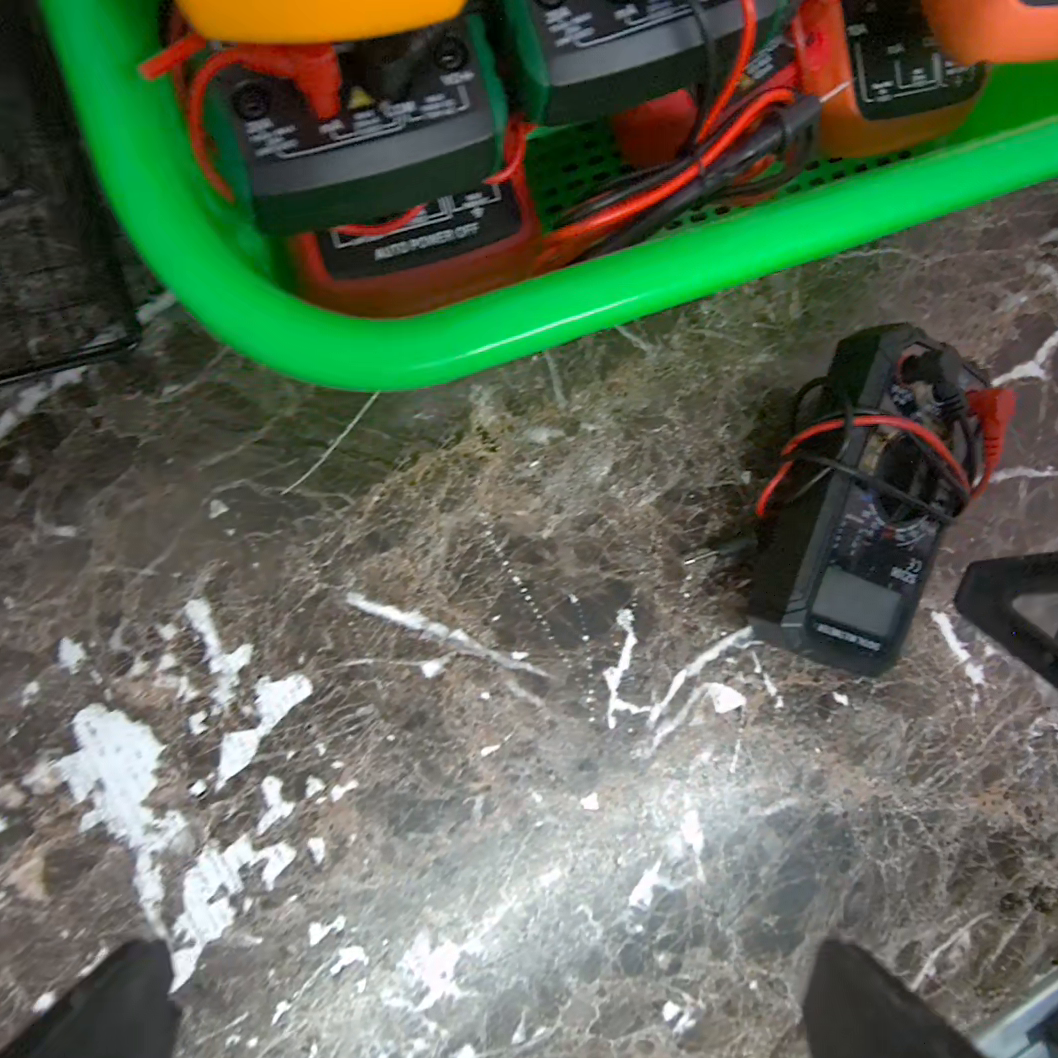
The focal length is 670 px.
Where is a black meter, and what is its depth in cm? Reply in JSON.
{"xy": [893, 452], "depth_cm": 25.0}
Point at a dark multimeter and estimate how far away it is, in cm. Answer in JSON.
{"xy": [873, 56], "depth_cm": 25.8}
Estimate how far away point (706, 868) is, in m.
0.285
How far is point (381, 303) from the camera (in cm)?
22.4
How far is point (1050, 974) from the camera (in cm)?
31.3
